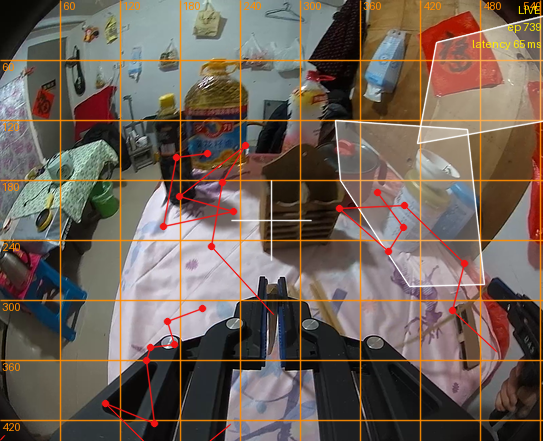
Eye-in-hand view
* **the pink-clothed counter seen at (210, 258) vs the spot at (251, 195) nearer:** The pink-clothed counter seen at (210, 258).
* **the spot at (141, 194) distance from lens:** 162 centimeters.
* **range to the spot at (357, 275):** 40 centimeters.
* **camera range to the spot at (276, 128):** 109 centimeters.
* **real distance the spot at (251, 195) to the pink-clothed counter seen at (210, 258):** 21 centimeters.
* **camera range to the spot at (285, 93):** 211 centimeters.
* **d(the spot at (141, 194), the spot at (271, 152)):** 128 centimeters.
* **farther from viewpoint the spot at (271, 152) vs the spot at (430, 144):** The spot at (271, 152).
